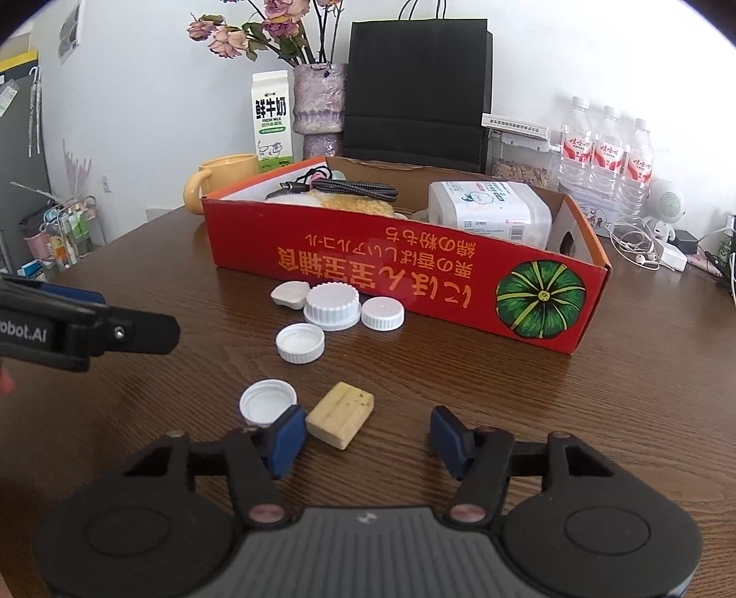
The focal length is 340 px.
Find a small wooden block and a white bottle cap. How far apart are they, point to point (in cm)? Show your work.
Small wooden block: at (336, 420), depth ≈ 15.5 cm
White bottle cap: at (300, 343), depth ≈ 20.7 cm
Difference in the image plane ≈ 4.3 cm
Depth difference = 20.7 − 15.5 = 5.2 cm
Total distance = √(difference in the image plane² + depth difference²) = √(4.3² + 5.2²) = 6.7 cm
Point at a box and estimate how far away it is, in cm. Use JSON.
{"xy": [525, 293], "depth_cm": 19.9}
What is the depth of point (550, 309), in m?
0.20
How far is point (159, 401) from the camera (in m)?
0.17
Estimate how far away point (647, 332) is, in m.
0.24
